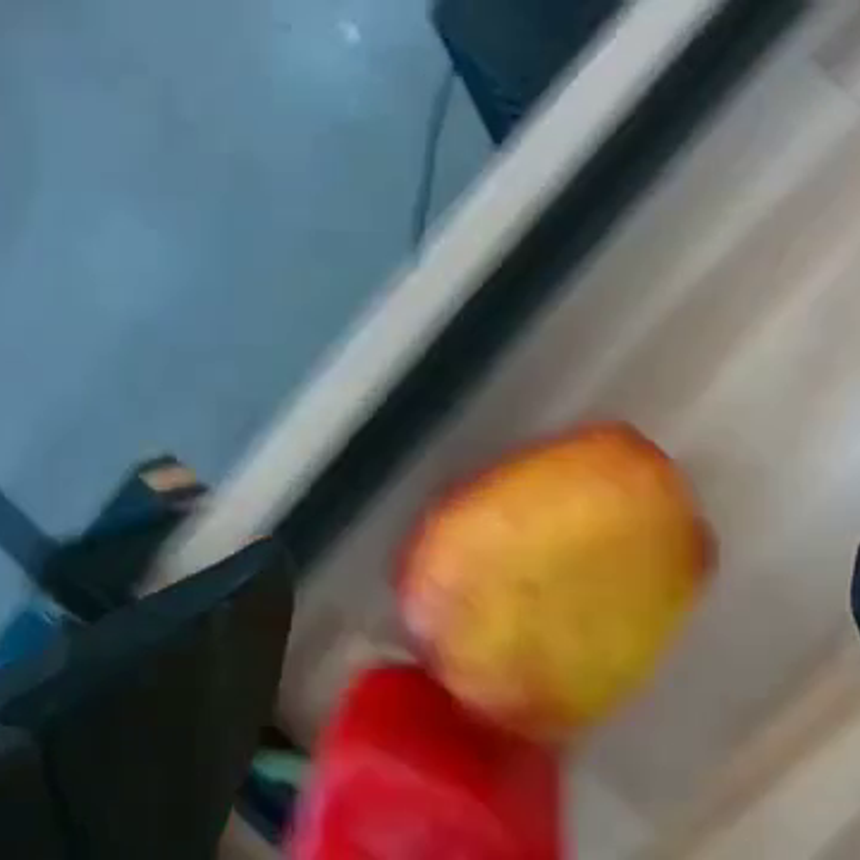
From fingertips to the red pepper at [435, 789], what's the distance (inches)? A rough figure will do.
5 in
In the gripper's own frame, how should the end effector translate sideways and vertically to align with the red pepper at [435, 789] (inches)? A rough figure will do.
left: 1 in; down: 4 in
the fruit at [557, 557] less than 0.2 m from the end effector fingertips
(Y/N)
Y
